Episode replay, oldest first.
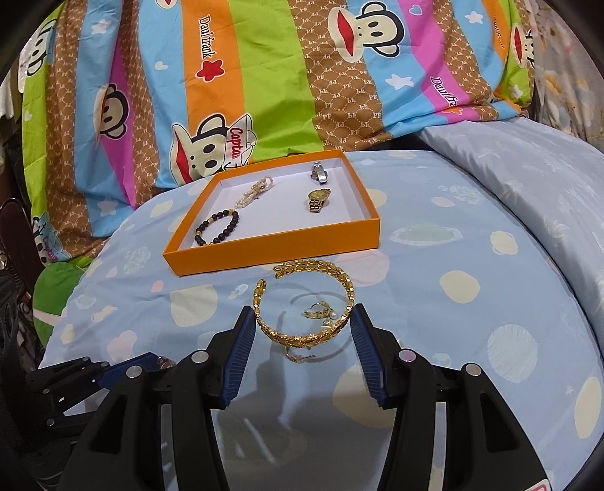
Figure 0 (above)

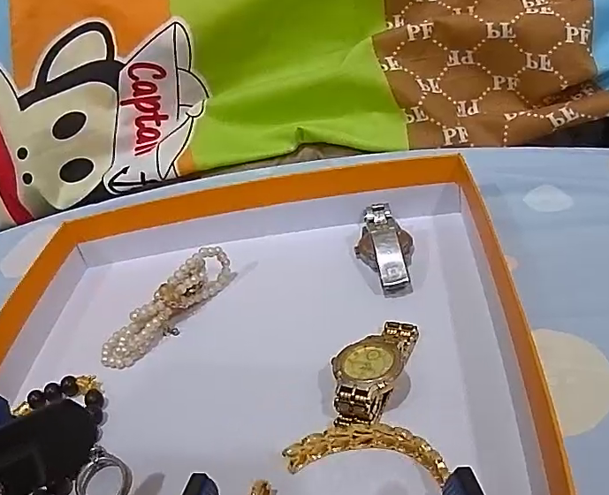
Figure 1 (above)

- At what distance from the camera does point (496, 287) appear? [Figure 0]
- 140 mm.
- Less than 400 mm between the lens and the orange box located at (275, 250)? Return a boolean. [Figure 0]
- True
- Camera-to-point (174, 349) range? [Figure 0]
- 159 mm.
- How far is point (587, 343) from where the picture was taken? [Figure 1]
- 168 mm.
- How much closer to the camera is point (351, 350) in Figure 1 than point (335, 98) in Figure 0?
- 239 mm.
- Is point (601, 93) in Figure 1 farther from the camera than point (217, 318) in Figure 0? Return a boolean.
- True
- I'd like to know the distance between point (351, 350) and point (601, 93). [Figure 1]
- 246 mm.
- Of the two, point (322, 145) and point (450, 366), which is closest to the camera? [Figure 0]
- Point (450, 366).
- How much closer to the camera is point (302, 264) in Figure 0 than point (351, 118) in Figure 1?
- 200 mm.
